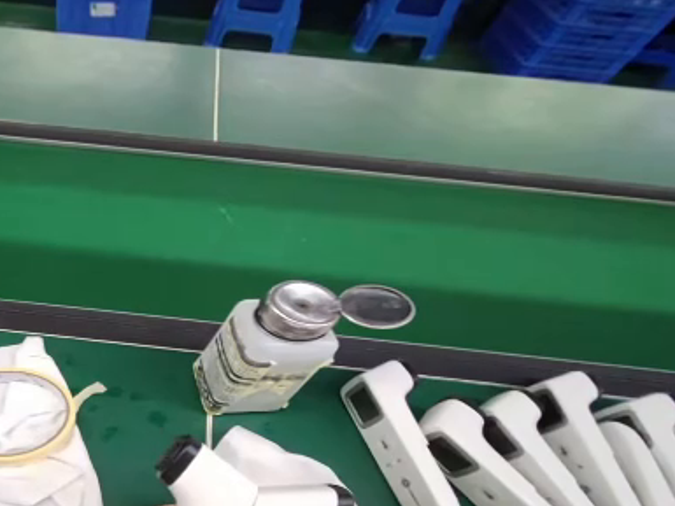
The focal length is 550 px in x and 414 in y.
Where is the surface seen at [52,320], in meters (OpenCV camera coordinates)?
(-0.188, 0.052, 0.356)

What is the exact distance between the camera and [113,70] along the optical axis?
30.98 inches

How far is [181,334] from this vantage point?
382 mm

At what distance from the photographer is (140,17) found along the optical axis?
2624mm

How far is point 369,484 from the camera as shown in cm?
35.2

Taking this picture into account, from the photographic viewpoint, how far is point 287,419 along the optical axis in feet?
1.234

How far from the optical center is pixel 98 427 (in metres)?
0.315

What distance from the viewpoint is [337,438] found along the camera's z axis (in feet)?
1.228

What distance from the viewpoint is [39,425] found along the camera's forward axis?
11.35 inches

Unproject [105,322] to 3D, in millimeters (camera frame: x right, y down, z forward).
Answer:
(-152, 56, 370)

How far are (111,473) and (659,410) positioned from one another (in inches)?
14.42

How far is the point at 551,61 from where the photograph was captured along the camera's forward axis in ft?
10.420

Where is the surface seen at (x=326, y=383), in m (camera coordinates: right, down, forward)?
(0.000, 0.119, 0.410)
